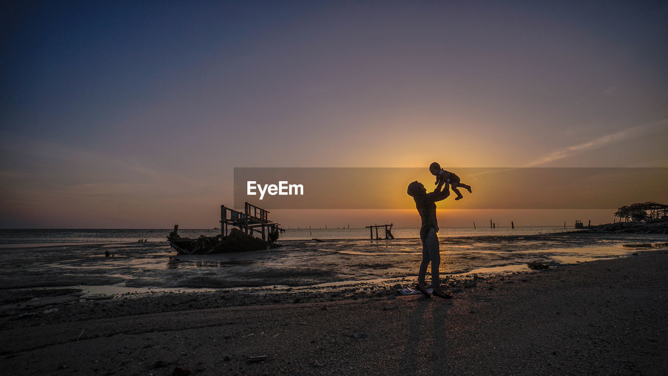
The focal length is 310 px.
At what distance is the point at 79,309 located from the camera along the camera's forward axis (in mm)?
6371

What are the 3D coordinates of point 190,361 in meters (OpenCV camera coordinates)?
(-1.46, 1.76, 3.10)

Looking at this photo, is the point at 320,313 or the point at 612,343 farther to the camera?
the point at 320,313

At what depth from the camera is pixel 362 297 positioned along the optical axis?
6.70 m

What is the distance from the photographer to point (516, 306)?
476cm

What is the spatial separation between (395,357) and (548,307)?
3087 mm

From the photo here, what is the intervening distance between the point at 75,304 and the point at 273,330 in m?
6.03

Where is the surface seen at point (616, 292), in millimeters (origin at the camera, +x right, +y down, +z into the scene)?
(4993, 1843, 5406)

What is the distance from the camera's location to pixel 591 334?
11.3 feet

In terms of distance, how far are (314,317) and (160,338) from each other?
2030mm

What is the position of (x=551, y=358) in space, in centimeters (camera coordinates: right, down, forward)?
(206, 162, 290)

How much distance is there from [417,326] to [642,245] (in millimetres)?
28426

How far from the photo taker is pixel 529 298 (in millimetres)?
5316

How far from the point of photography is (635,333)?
3.39 m

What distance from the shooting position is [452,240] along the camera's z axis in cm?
4266

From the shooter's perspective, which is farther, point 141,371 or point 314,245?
point 314,245

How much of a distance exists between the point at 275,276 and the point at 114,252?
75.2ft

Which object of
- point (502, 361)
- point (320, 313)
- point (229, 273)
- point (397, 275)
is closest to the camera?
point (502, 361)

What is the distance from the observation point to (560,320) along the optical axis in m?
3.96

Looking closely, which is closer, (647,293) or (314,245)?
(647,293)

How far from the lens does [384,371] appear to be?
276 cm

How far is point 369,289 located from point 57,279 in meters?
11.6

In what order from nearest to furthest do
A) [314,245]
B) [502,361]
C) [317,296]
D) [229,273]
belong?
[502,361], [317,296], [229,273], [314,245]
